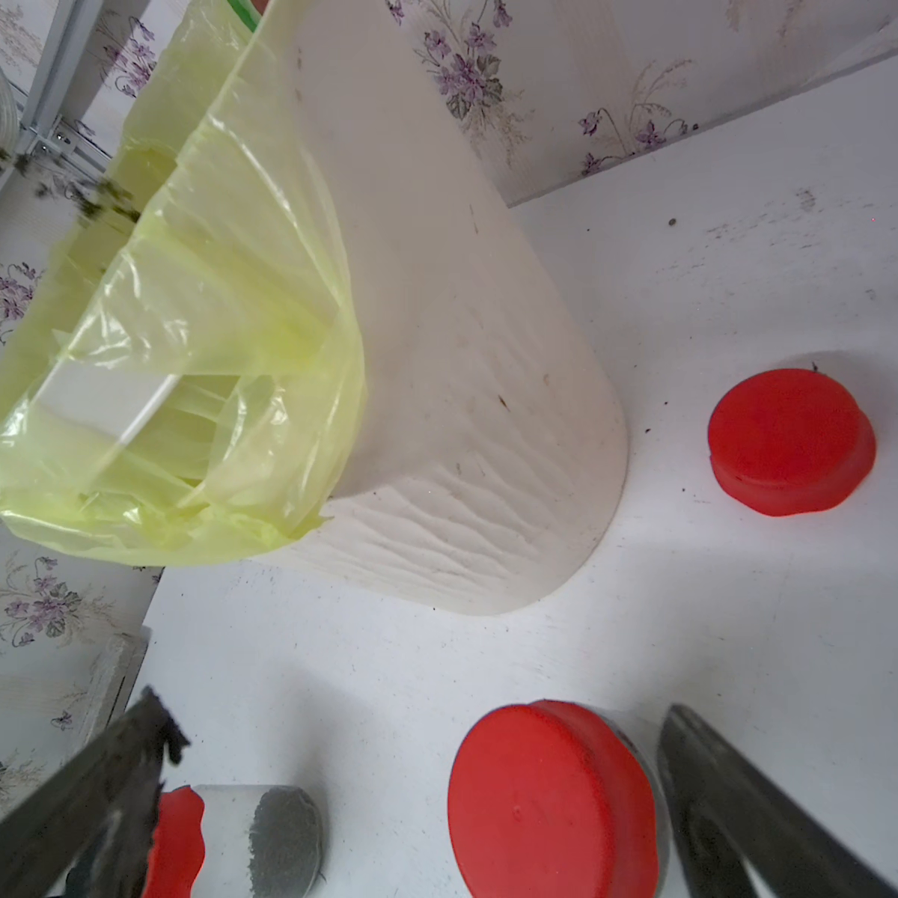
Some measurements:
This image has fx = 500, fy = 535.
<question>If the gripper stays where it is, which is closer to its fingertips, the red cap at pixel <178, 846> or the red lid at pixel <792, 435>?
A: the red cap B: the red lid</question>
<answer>B</answer>
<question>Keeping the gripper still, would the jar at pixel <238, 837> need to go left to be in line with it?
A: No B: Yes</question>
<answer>A</answer>
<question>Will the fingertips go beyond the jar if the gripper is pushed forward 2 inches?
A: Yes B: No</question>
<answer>B</answer>
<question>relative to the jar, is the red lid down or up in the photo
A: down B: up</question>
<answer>B</answer>
